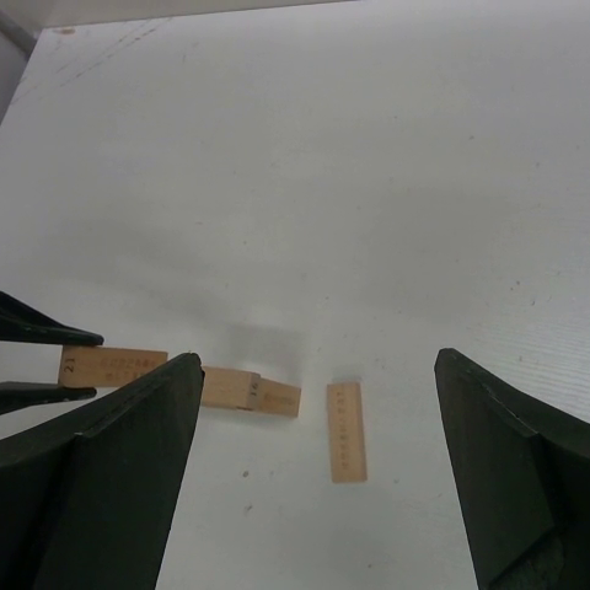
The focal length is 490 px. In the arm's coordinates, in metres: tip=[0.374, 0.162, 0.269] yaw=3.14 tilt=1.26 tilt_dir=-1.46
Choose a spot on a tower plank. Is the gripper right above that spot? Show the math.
Tower plank: pixel (250, 391)
Where the gripper would land: (440, 433)
Offset right in the image ≈ -0.114 m
Offset up in the image ≈ 0.026 m
Image right, in the arm's axes = (cos(yaw), sin(yaw)) = (cos(3.14), sin(3.14)) = (-1.000, 0.002)
Image up, in the arm's axes = (-sin(yaw), cos(yaw)) = (-0.002, -1.000)
Move = offset right × image right + offset up × image up = -0.114 × (-1.000, 0.002) + 0.026 × (-0.002, -1.000) = (0.114, -0.026) m
Target = tip + move = (0.374, 0.162) + (0.114, -0.026) = (0.488, 0.136) m
Distance to move = √(0.114² + (-0.026)²) = 0.117 m
Lined up (within 0.02 m)? 0.117 ≥ 0.02, so no
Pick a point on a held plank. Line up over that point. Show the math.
Held plank: pixel (112, 365)
Where the gripper would land: (440, 433)
Offset right in the image ≈ -0.173 m
Offset up in the image ≈ 0.034 m
Image right, in the arm's axes = (cos(yaw), sin(yaw)) = (cos(3.14), sin(3.14)) = (-1.000, 0.002)
Image up, in the arm's axes = (-sin(yaw), cos(yaw)) = (-0.002, -1.000)
Move = offset right × image right + offset up × image up = -0.173 × (-1.000, 0.002) + 0.034 × (-0.002, -1.000) = (0.173, -0.034) m
Target = tip + move = (0.374, 0.162) + (0.173, -0.034) = (0.547, 0.128) m
Distance to move = √(0.173² + (-0.034)²) = 0.176 m
Already lined up (within 0.02 m)? 0.176 ≥ 0.02, so no
